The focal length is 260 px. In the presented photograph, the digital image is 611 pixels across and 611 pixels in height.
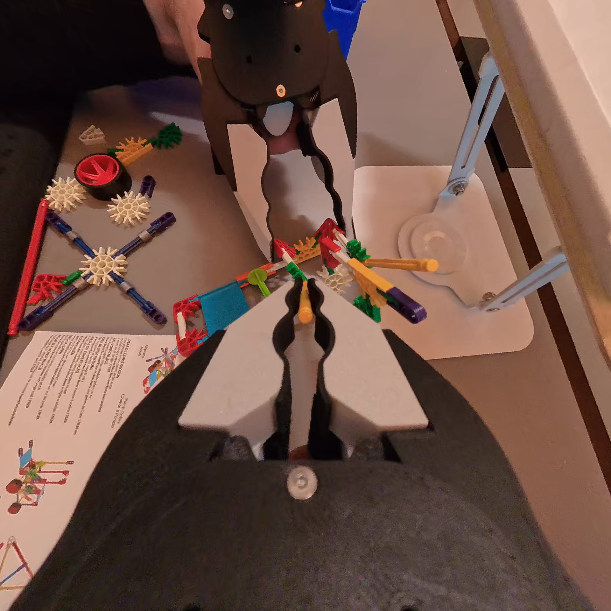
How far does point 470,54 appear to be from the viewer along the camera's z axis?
389 millimetres

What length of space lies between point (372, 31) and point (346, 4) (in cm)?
8.2

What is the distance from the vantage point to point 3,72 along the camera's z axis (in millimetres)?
233

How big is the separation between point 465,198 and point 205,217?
29.5cm

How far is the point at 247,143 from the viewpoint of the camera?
176 millimetres

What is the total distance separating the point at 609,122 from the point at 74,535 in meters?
0.185

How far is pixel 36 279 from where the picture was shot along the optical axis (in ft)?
0.748

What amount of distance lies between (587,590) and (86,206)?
1.797 feet

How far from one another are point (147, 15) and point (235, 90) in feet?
0.472

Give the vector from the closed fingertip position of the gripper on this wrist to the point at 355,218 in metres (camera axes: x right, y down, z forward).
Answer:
(0.055, -0.080, 0.129)

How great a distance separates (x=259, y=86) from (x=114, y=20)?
0.171 meters

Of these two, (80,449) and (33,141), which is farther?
(33,141)

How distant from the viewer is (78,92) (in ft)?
0.993

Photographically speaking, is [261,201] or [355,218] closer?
[261,201]

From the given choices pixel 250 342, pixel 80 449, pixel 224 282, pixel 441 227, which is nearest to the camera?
pixel 250 342

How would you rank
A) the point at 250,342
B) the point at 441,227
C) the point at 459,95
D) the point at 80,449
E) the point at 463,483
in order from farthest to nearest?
the point at 459,95
the point at 441,227
the point at 80,449
the point at 250,342
the point at 463,483

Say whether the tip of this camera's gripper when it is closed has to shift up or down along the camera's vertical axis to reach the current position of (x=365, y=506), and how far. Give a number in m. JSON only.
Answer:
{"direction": "down", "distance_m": 0.051}

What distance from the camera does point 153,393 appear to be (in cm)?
7.1

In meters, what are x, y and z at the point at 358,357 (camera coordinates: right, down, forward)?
(0.017, 0.017, 0.083)

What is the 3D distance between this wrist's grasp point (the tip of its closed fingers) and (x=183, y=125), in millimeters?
286

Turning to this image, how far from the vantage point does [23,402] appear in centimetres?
18.4

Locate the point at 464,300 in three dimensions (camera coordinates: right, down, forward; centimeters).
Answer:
(15.9, -0.5, 25.7)

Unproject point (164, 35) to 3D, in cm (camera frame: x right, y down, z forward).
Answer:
(-11.9, -22.8, 21.6)

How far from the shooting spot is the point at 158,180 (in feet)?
0.905

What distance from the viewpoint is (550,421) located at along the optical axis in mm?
236

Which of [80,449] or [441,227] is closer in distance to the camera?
[80,449]

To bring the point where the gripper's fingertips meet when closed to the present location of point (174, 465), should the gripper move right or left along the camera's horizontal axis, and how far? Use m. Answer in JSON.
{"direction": "left", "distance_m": 0.029}
